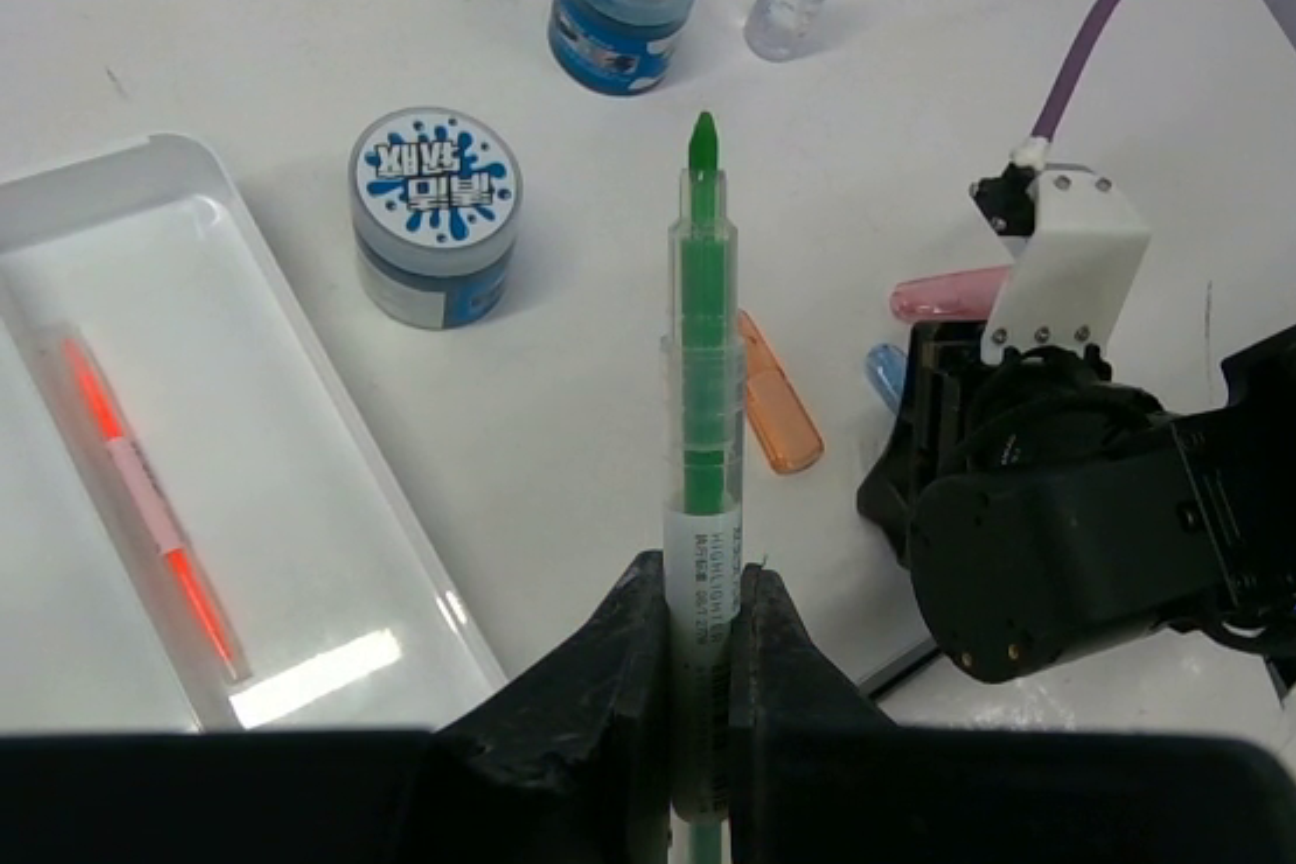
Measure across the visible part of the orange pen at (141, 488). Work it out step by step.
Physical span: about 14.6 cm
Opposite edges: (64, 339), (239, 677)
Span in the image = sqrt((239 - 64)^2 + (677 - 339)^2) = 381 px
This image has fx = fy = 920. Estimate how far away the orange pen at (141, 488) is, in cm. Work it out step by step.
Distance = focal length * physical span / span in the image = 920 * 14.6 / 381 = 35.3 cm
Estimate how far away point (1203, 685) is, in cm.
48.0
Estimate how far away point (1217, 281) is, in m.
0.570
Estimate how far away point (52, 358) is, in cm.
34.1
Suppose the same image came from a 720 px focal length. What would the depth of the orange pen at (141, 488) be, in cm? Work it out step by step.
Distance = focal length * physical span / span in the image = 720 * 14.6 / 381 = 27.6 cm
